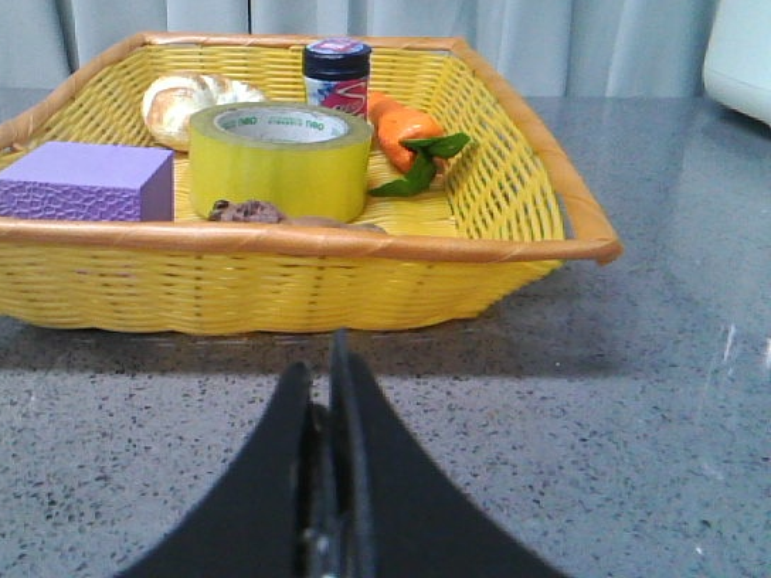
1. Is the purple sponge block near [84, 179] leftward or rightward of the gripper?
My answer: left.
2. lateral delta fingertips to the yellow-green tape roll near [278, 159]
Maybe 0.024 metres left.
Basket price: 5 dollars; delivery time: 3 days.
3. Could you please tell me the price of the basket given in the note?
5 dollars
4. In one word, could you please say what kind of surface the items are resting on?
Countertop
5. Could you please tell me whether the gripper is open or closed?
The gripper appears to be closed.
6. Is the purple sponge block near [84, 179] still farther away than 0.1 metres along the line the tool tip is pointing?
yes
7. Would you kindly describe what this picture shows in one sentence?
A yellow basket holding a roll of tape, a purple block, a dark-lidded jar, an orange carrot-like item and a few other things sits on a speckled grey surface, with a dark gripper in front of it.
